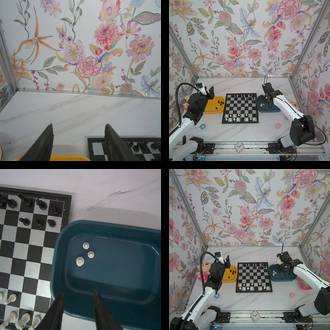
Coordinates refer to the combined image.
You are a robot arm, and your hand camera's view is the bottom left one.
**Question:** Advance the TCP 9 cm along its approach direction: would it remain short of the board at (8, 252)?
[A] Yes [B] No
**Answer:** [A]

**Question:** How far must I push the gripper forward so the fingertips line up with the blue tray at (133, 266)?
[A] 10.8 cm [B] 23.3 cm
**Answer:** [A]

**Question:** If I wanted my jaws lined up with the board at (8, 252), how far would I slide sideways?
[A] left: 16.7 cm [B] right: 16.7 cm
**Answer:** [A]

